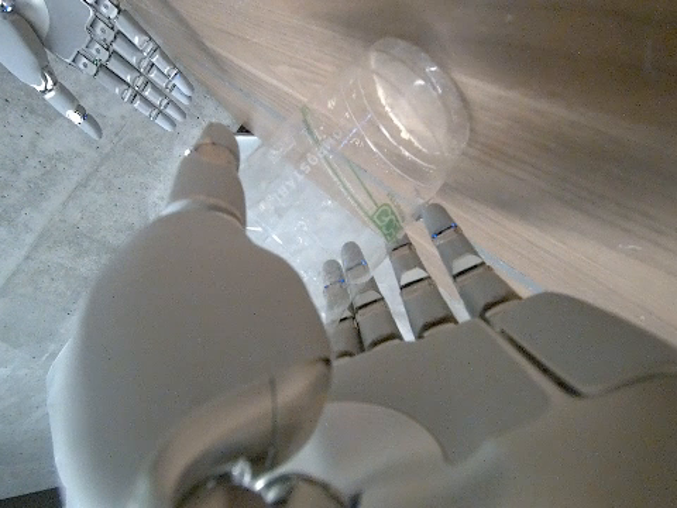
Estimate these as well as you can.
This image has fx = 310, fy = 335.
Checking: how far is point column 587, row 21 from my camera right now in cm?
I'd estimate 7.6 cm.

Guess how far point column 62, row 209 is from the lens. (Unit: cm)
Estimated at 79.7 cm.

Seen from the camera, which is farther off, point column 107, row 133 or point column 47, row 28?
The farther one is point column 107, row 133.

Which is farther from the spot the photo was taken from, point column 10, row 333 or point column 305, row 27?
It would be point column 10, row 333.

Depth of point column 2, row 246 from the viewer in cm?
I'd estimate 75.2 cm.

